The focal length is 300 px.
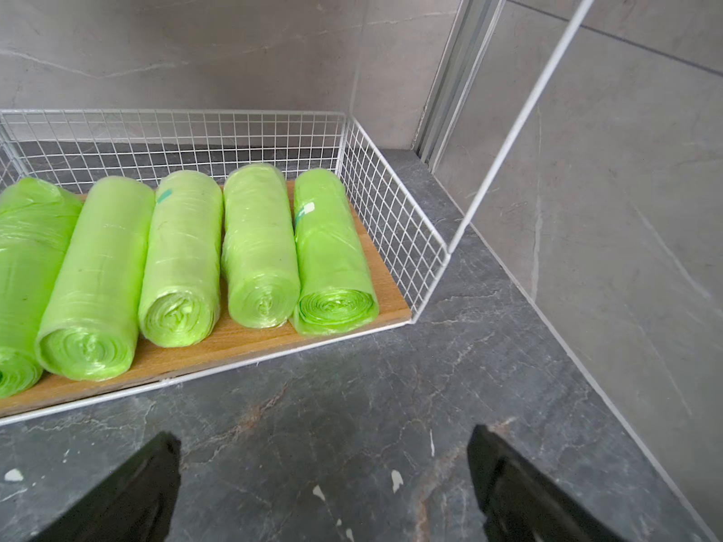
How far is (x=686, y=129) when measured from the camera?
0.862 ft

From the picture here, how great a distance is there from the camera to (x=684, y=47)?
0.853ft

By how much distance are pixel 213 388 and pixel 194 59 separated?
0.337m

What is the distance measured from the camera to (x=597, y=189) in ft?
1.057

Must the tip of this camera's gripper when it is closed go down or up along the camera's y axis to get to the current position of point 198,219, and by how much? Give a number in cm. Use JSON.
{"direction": "up", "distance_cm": 8.5}

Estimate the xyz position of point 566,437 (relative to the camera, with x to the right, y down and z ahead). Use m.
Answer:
(0.143, 0.110, 0.229)

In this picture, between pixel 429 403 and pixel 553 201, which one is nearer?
pixel 429 403

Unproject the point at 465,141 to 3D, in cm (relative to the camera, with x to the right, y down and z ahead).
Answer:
(15.0, -17.9, 46.6)

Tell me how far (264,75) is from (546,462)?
0.444m

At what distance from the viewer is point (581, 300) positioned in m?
0.341

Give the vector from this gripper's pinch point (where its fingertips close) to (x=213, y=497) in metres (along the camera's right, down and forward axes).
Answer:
(-0.072, 0.064, 0.062)

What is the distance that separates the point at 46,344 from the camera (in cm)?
13.9

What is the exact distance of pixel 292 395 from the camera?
7.92 inches

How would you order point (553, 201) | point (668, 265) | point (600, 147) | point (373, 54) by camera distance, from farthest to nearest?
point (373, 54), point (553, 201), point (600, 147), point (668, 265)

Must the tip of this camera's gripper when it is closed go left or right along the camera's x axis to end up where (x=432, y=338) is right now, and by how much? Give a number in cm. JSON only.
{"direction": "right", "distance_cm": 6.6}

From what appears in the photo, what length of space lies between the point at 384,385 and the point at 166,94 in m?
0.385

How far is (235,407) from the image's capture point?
0.616ft

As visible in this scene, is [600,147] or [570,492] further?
[600,147]

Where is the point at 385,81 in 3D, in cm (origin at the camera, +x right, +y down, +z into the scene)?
(3.0, -24.0, 41.7)

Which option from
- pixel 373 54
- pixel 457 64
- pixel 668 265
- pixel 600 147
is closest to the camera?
pixel 668 265

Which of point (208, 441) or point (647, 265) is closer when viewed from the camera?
point (208, 441)

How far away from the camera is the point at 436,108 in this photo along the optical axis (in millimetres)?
462

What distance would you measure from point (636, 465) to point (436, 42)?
0.449 m

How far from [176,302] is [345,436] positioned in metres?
0.130

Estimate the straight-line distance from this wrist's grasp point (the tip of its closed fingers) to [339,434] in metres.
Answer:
0.110

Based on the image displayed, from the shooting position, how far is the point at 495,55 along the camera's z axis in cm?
40.6

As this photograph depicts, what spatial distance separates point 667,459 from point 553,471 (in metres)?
0.138
